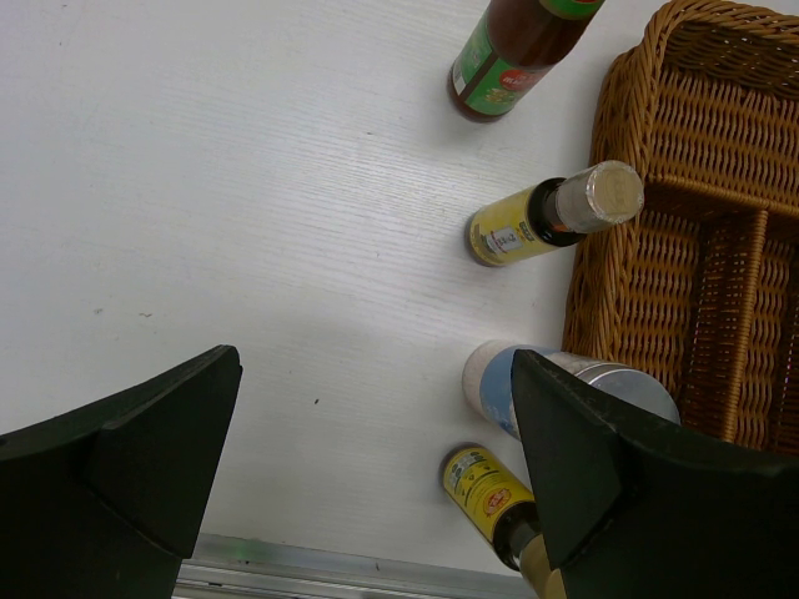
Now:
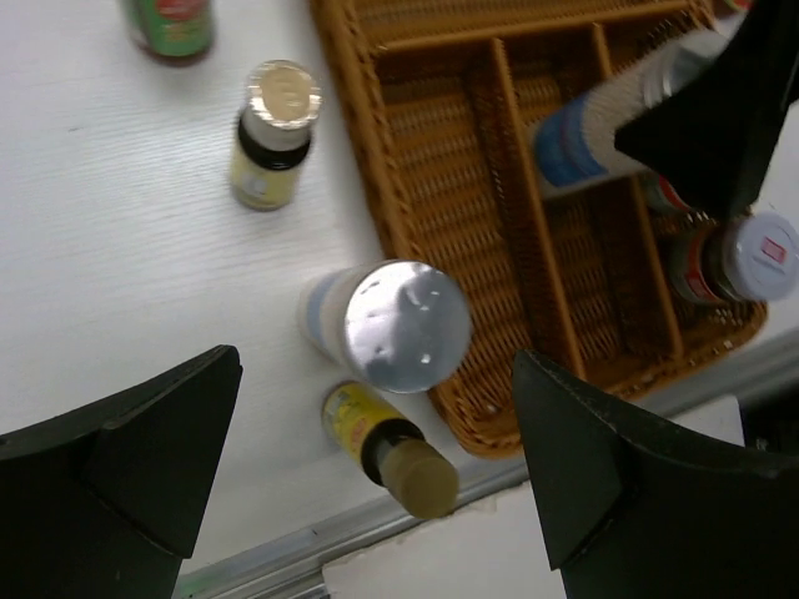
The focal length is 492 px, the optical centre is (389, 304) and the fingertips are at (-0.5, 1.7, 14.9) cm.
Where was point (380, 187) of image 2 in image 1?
[601, 292]
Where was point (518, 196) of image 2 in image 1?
[716, 357]
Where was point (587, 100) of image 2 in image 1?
out of view
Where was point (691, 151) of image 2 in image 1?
out of view
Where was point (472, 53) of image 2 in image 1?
[727, 212]
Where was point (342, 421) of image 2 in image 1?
[476, 480]
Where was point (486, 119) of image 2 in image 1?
[711, 273]
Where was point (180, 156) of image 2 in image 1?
[436, 189]
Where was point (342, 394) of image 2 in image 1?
[476, 455]
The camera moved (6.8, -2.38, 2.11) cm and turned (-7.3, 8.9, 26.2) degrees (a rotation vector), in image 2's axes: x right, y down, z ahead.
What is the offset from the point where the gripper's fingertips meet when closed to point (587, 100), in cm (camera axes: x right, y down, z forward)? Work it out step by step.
Same point in image 1: out of view, so can't triangulate
Depth by eye ≈ 29.7 cm
Right of the camera ≈ 12.1 cm
Down from the camera ≈ -12.5 cm
Offset = (right, down, depth) − fingertips = (12.1, -12.5, 29.7) − (-0.5, 1.7, 14.9) = (12.6, -14.2, 14.8) cm
Between the fingers? no
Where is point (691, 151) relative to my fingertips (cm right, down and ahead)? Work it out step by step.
Same point in image 1: out of view, so can't triangulate
Depth by eye ≈ 21.7 cm
Right of the camera ≈ 13.5 cm
Down from the camera ≈ -6.8 cm
Offset = (right, down, depth) − fingertips = (13.5, -6.8, 21.7) − (-0.5, 1.7, 14.9) = (14.0, -8.5, 6.8) cm
Between the fingers? no
